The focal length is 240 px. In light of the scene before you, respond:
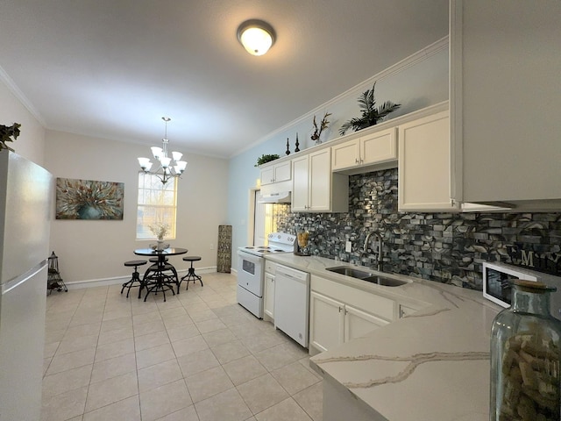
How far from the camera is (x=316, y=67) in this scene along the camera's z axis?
2.46 metres

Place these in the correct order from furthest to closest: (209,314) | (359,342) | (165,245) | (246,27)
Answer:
(165,245) > (209,314) > (246,27) > (359,342)

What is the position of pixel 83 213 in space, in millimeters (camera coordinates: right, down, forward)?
(-3757, 59, 4512)

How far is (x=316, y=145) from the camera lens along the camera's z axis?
120 inches

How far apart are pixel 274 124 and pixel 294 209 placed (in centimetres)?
168

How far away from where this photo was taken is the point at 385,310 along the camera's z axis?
1779 millimetres

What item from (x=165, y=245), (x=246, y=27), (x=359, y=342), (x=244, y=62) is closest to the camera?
(x=359, y=342)

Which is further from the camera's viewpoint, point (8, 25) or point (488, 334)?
point (8, 25)

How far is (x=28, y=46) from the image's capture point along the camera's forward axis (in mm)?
2207

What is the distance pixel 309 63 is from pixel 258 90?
78 cm

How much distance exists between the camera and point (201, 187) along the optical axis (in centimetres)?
578

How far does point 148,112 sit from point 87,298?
3222 mm

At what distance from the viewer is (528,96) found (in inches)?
23.4

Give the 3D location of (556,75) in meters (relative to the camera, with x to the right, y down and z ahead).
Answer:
(0.65, -0.32, 0.56)

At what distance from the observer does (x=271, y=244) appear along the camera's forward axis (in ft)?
13.8

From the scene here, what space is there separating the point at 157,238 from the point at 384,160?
4.86m

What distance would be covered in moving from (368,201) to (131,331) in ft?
10.7

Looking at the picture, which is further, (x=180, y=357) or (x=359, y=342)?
(x=180, y=357)

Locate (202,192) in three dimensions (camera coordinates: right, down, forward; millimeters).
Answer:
(-1907, -442, 5809)

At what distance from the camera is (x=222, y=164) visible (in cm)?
611

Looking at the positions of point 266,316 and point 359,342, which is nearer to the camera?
point 359,342

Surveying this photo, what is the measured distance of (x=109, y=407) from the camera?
175 cm

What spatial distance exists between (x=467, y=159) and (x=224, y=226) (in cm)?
555
